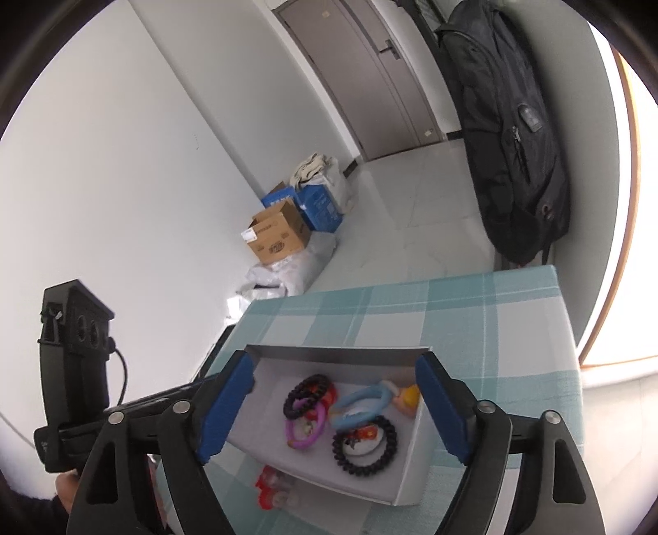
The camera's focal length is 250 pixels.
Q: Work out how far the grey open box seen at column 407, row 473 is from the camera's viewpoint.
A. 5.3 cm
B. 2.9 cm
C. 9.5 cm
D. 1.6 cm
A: C
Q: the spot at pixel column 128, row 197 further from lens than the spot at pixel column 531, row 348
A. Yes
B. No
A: A
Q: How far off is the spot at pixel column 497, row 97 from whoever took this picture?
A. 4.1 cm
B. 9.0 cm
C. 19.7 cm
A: C
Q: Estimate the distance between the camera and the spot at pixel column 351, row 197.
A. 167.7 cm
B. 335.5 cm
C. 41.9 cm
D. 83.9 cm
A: A
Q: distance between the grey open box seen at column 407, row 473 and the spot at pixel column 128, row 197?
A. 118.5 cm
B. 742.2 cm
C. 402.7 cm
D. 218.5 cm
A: A
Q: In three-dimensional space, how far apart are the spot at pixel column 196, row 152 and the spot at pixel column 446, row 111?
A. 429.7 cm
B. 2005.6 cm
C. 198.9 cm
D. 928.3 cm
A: C
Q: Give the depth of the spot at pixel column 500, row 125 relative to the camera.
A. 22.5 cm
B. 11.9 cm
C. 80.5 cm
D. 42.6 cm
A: A
